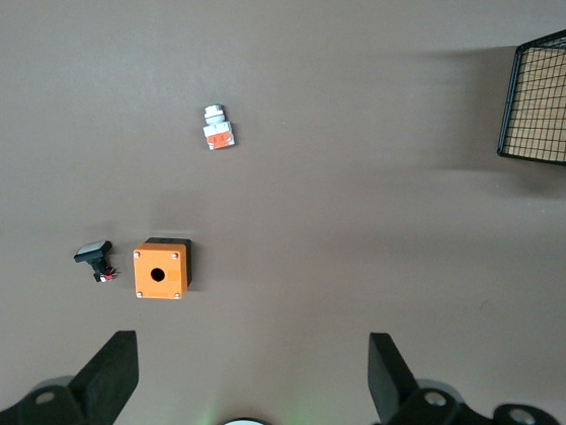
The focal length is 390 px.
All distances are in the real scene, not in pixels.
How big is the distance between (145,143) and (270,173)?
0.201 m

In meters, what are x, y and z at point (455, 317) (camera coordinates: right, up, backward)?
(0.288, -0.176, -0.660)

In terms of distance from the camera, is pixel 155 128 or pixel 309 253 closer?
pixel 155 128

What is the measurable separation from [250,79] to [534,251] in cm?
52.1

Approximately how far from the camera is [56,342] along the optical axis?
0.690 meters

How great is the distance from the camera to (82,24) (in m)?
0.565

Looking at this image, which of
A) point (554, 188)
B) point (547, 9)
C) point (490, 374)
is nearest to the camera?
point (547, 9)

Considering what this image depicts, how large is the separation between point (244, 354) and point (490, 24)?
64.3 centimetres

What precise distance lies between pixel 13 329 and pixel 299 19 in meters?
0.708

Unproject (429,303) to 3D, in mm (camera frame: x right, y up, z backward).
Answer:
(244, -151, -655)

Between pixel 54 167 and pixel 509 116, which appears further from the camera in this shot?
pixel 54 167

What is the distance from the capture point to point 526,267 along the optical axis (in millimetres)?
636

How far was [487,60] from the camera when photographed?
0.564m

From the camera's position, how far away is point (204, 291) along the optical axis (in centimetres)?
66.0

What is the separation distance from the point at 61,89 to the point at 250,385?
1.907 ft

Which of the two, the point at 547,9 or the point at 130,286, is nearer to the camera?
the point at 547,9

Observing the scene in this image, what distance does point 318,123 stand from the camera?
591 mm

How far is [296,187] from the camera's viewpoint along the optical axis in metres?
0.614

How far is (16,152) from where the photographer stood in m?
0.612

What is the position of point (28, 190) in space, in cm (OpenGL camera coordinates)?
(-41.3, 3.6, -62.6)

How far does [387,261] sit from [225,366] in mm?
337

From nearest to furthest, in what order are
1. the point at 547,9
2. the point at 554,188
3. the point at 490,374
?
1. the point at 547,9
2. the point at 554,188
3. the point at 490,374

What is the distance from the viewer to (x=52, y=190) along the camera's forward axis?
625mm
